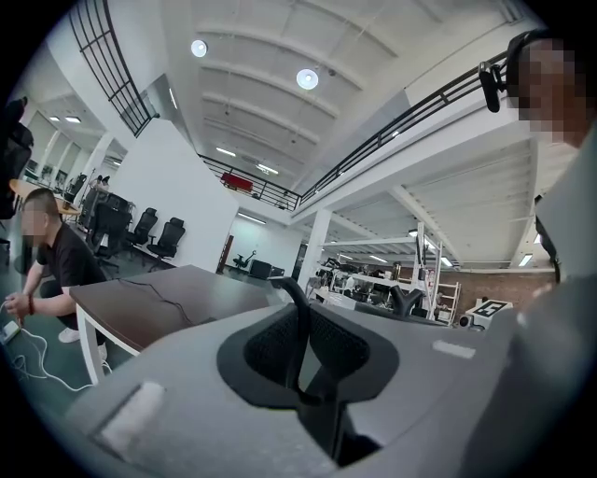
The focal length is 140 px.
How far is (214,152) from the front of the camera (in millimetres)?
6155

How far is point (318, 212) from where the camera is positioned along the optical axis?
2.911 meters

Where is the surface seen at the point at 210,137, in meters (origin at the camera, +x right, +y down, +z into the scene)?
(-4.551, -5.004, 5.512)

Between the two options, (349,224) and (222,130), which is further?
(222,130)

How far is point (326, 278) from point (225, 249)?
3.140 m

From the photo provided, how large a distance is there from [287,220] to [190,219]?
2.941m

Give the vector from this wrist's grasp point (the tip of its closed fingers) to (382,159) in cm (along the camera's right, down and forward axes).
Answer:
(99.5, -99.9, 133.4)

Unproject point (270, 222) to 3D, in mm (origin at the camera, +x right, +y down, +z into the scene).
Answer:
(-1165, -535, 5285)

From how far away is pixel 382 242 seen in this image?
1325 mm

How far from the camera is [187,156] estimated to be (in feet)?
8.130

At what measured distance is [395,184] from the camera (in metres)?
1.461

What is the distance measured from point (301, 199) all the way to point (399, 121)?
13.304 feet

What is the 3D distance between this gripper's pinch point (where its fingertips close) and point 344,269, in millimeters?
1768

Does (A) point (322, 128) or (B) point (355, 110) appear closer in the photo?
(B) point (355, 110)

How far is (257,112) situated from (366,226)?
5308 millimetres

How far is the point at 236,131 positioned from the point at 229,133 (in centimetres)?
50.9

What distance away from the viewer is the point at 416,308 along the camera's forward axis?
1432mm

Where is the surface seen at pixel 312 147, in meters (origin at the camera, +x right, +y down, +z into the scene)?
(0.512, -3.658, 5.226)

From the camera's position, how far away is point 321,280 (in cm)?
236.5

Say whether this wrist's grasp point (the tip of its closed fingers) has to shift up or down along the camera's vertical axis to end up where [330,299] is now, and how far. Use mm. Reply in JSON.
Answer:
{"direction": "down", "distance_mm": 769}

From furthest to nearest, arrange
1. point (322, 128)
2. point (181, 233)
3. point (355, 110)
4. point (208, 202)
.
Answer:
point (322, 128) → point (355, 110) → point (208, 202) → point (181, 233)

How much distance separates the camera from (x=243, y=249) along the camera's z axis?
15.926 feet

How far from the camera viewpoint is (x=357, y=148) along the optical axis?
7.641 feet

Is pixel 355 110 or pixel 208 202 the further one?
pixel 355 110

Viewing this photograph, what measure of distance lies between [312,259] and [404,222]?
215.8 centimetres

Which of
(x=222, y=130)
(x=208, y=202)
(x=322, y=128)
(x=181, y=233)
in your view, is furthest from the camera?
(x=222, y=130)

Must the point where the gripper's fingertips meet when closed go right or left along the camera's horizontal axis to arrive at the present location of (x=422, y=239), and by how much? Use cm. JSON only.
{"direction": "right", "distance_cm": 94.8}
